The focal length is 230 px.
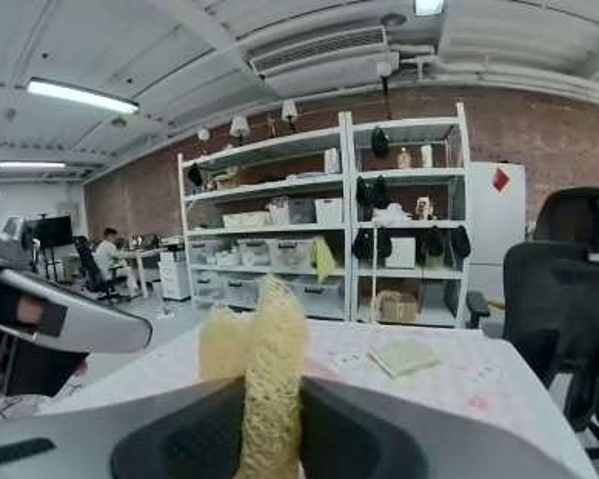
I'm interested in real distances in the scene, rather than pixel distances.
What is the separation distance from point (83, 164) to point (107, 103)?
3279 mm

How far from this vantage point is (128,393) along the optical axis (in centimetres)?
28.4

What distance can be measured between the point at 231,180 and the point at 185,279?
163.7cm

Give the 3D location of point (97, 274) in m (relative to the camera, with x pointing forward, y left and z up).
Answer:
(2.489, 2.784, -0.433)

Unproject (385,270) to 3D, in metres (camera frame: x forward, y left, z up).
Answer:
(1.943, -0.748, -0.257)

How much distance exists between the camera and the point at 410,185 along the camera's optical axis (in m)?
2.30

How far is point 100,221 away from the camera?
14.019 feet

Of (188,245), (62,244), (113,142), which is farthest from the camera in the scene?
(62,244)

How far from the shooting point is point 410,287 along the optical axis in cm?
227.5

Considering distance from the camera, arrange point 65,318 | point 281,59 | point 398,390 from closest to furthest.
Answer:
point 65,318
point 398,390
point 281,59

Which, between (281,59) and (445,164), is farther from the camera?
(445,164)

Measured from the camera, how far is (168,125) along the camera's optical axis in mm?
3245

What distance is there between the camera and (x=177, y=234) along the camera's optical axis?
3428 mm

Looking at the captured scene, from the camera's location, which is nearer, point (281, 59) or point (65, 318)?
point (65, 318)

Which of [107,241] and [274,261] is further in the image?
[107,241]

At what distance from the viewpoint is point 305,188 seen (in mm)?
2427

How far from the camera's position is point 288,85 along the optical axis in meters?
2.30

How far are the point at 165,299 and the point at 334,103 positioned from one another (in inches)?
136.97

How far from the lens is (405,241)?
6.211 ft

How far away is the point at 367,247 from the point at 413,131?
112.9 cm

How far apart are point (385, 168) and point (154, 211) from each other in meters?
3.62

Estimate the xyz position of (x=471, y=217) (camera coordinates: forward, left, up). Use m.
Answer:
(1.683, -1.402, 0.200)

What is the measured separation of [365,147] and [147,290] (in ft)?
12.80
